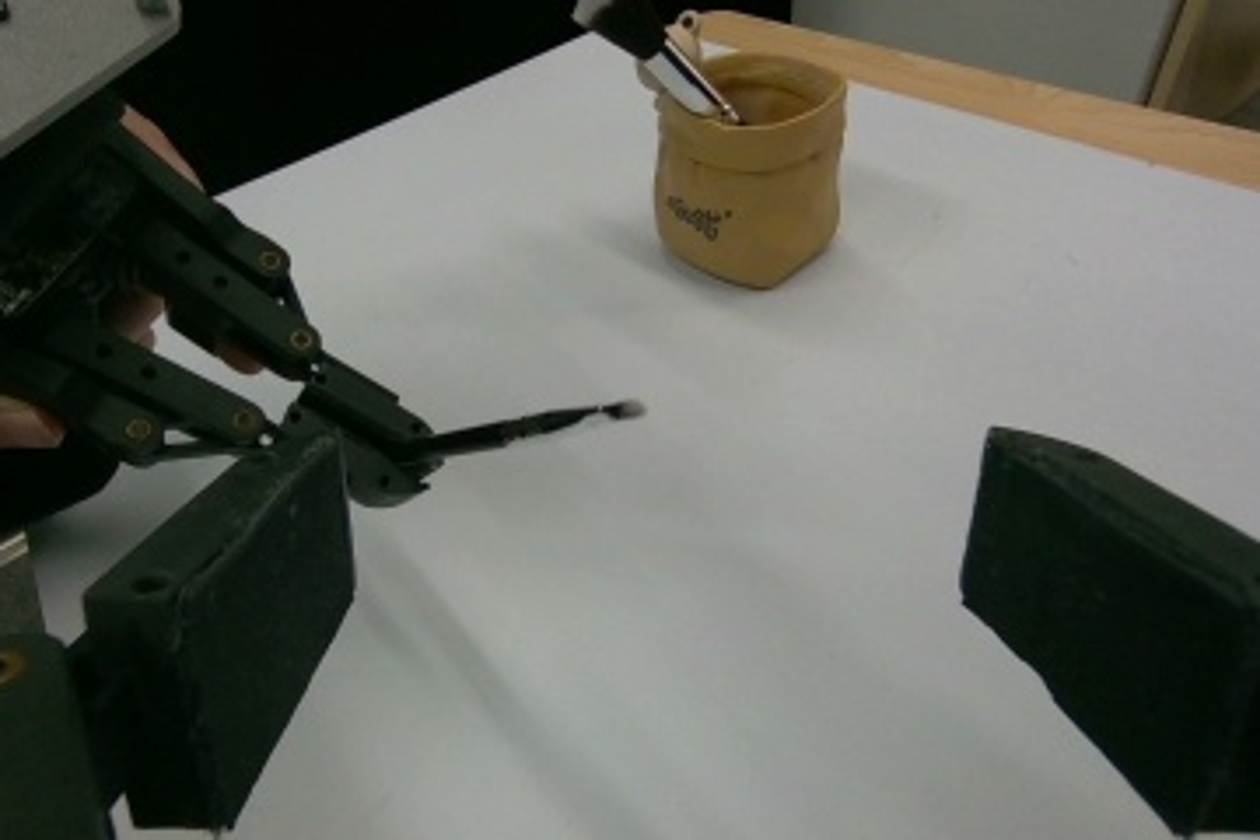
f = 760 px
the holder at (747, 166), width
(in inches) Reply in plain English. 3.0 in wide.
What distance separates the white bench at (831, 491) from the camera, in inches? Reply in plain English. Close to 10.2 in.
I want to know how far the white bench at (831, 491) is from the holder at (747, 166). (in inches) Reply in plain English. About 5.2 in, straight-line.
